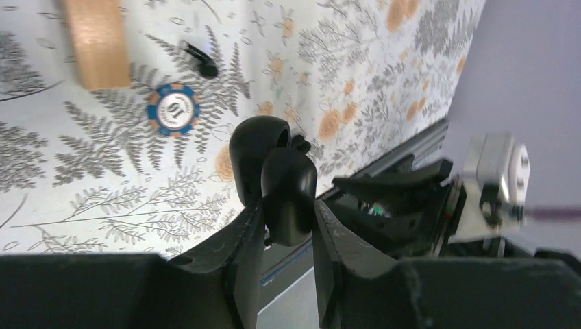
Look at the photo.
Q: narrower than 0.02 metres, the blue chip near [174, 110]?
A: no
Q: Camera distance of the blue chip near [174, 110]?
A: 0.216 metres
